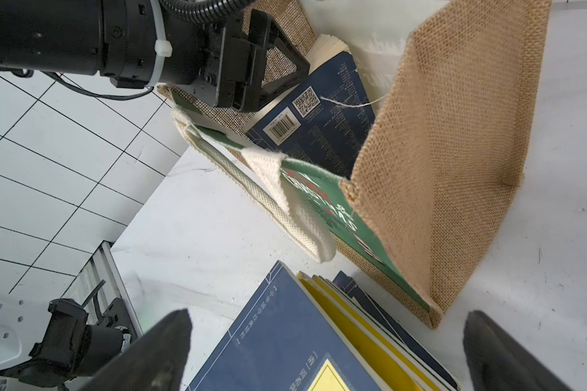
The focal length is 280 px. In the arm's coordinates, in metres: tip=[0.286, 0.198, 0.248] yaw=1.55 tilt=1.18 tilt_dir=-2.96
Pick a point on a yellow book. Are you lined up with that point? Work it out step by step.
Yellow book: pixel (399, 377)
Going straight down, the gripper lands at: (412, 365)
Offset right in the image ≈ -0.008 m
Offset up in the image ≈ -0.006 m
Image right, in the arm's axes = (cos(yaw), sin(yaw)) = (cos(1.55), sin(1.55)) = (0.021, 1.000)
Image up, in the arm's axes = (-sin(yaw), cos(yaw)) = (-1.000, 0.021)
Move = offset right × image right + offset up × image up = -0.008 × (0.021, 1.000) + (-0.006) × (-1.000, 0.021) = (0.006, -0.008) m
Goal = tip + move = (0.286, 0.198) + (0.006, -0.008) = (0.292, 0.190) m
Distance to move = √(0.006² + (-0.008)²) = 0.010 m
Lined up (within 0.02 m)? 0.010 < 0.02, so yes
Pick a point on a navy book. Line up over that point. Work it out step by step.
Navy book: pixel (283, 366)
Going straight down, the gripper lands at: (412, 365)
Offset right in the image ≈ -0.081 m
Offset up in the image ≈ -0.001 m
Image right, in the arm's axes = (cos(yaw), sin(yaw)) = (cos(1.55), sin(1.55)) = (0.021, 1.000)
Image up, in the arm's axes = (-sin(yaw), cos(yaw)) = (-1.000, 0.021)
Move = offset right × image right + offset up × image up = -0.081 × (0.021, 1.000) + (-0.001) × (-1.000, 0.021) = (-0.001, -0.081) m
Goal = tip + move = (0.286, 0.198) + (-0.001, -0.081) = (0.285, 0.117) m
Distance to move = √((-0.001)² + (-0.081)²) = 0.081 m
Lined up before moving (within 0.02 m)? 0.081 ≥ 0.02, so no
